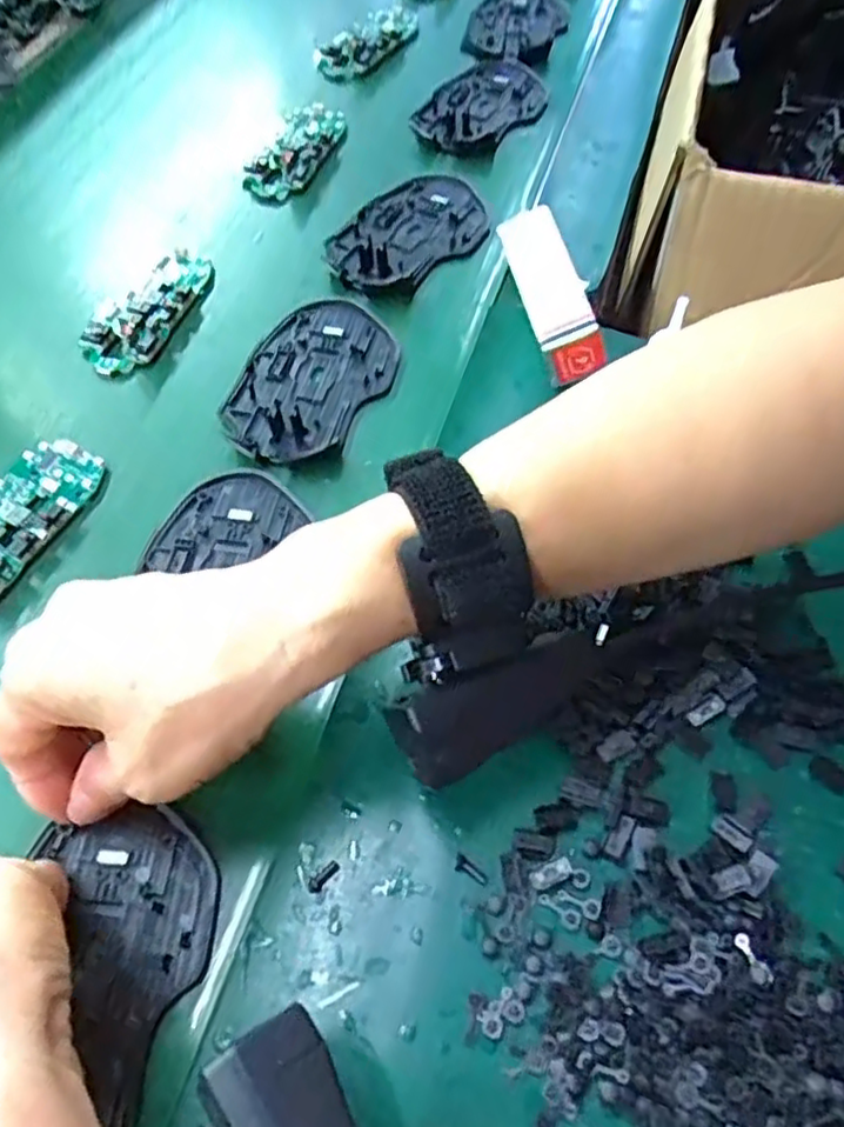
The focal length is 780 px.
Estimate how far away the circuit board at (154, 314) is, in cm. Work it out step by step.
Opposite edges: (90, 363), (212, 265)
Real span ≈ 8.6 cm
Span in the image = √((212 - 90)² + (363 - 265)²) = 156 px
Depth = focal length × real span / span in the image = 780 × 8.6 / 156 = 43.0 cm
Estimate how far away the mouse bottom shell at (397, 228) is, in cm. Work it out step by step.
Opposite edges: (340, 283), (474, 191)
Real span ≈ 9.6 cm
Span in the image = √((474 - 340)² + (283 - 191)²) = 163 px
Depth = focal length × real span / span in the image = 780 × 9.6 / 163 = 45.9 cm
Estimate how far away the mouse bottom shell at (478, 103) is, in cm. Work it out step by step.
Opposite edges: (426, 145), (532, 70)
Real span ≈ 9.1 cm
Span in the image = √((532 - 426)² + (145 - 70)²) = 130 px
Depth = focal length × real span / span in the image = 780 × 9.1 / 130 = 54.6 cm
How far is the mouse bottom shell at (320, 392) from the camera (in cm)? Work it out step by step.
Opposite edges: (369, 313), (250, 457)
Real span ≈ 9.5 cm
Span in the image = √((369 - 250)² + (457 - 313)²) = 187 px
Depth = focal length × real span / span in the image = 780 × 9.5 / 187 = 39.6 cm
